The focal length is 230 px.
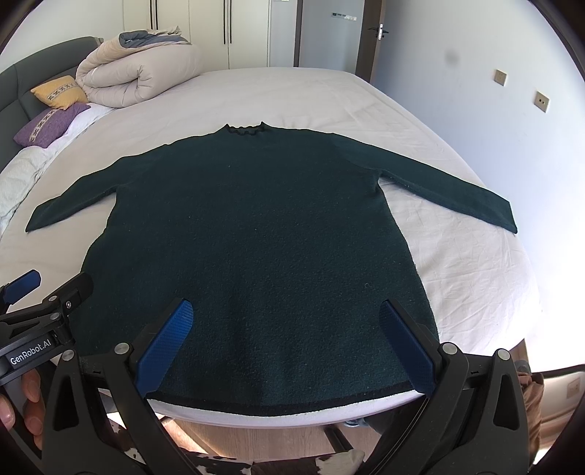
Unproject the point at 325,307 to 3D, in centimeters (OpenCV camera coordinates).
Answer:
(4.2, 6.5, 20.4)

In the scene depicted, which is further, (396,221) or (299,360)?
(396,221)

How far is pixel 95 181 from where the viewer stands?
320 mm

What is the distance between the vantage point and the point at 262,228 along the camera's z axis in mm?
264

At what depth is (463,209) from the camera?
0.985ft

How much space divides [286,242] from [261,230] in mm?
33

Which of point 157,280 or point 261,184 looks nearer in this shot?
point 157,280

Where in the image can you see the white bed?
(293, 95)

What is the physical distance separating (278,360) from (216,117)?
0.554m

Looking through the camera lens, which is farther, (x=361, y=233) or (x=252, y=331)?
(x=361, y=233)

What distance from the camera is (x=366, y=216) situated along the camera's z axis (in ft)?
0.921

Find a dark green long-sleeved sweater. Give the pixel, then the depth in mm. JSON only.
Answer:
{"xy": [252, 234], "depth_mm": 258}

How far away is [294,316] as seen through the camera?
0.647ft

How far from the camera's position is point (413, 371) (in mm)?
70

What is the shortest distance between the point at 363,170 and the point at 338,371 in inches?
11.93

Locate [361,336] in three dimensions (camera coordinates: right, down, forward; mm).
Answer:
(74, 89, 184)

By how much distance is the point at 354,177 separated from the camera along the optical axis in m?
0.332

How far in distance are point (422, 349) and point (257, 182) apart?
0.294 m

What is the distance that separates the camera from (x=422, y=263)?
0.789 feet

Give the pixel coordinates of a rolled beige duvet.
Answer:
(135, 73)
